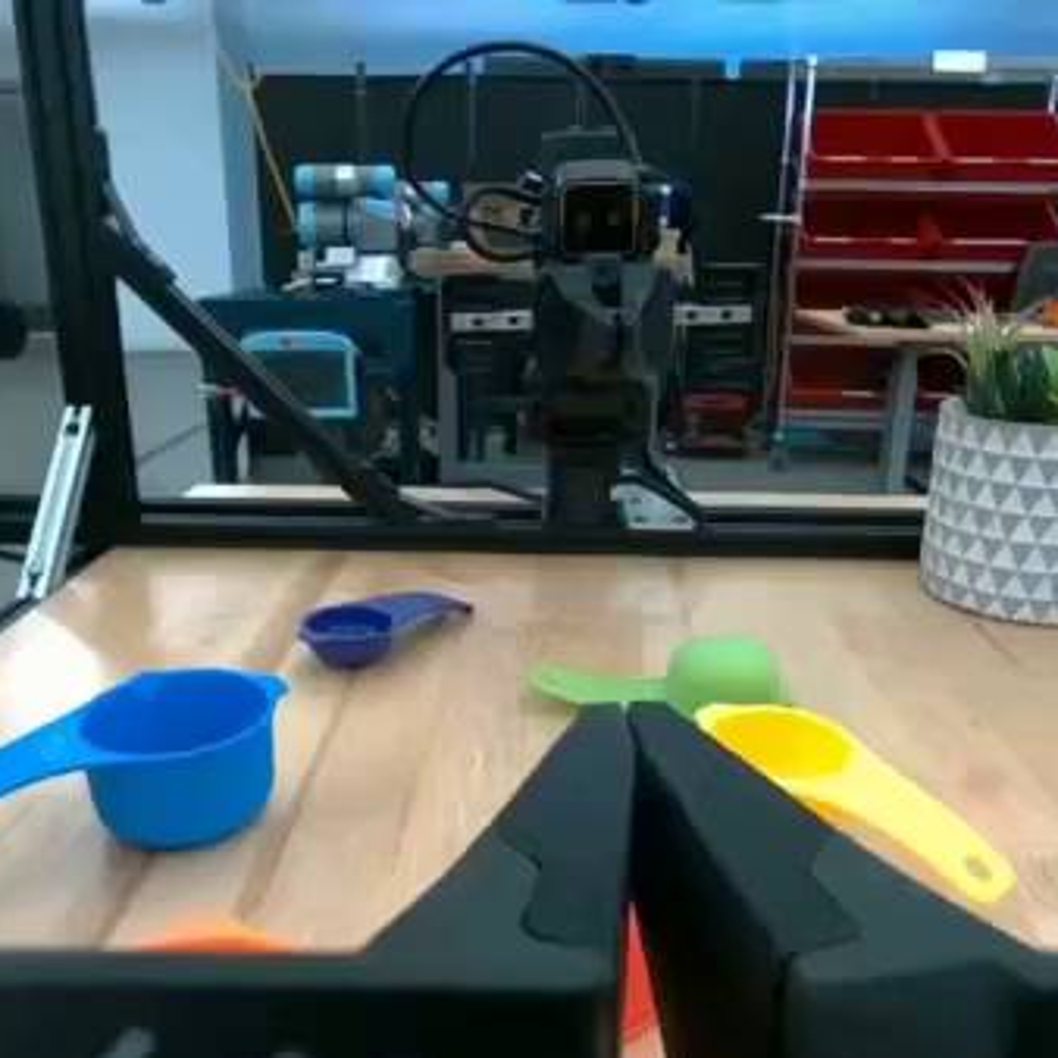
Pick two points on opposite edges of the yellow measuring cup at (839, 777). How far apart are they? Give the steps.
True size ≈ 12.8 cm
Opposite edges: (739, 704), (1001, 897)
Size in the image = √((1001 − 739)² + (897 − 704)²) = 325 px
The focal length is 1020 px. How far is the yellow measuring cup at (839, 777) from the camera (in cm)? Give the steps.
Depth = focal length × true size ÷ size in the image = 1020 × 12.8 ÷ 325 = 40.2 cm
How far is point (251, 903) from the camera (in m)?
0.371
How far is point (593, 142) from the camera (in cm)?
62.0
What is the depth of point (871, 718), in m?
0.513
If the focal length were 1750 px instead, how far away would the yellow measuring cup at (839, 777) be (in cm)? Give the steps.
Depth = focal length × true size ÷ size in the image = 1750 × 12.8 ÷ 325 = 68.9 cm
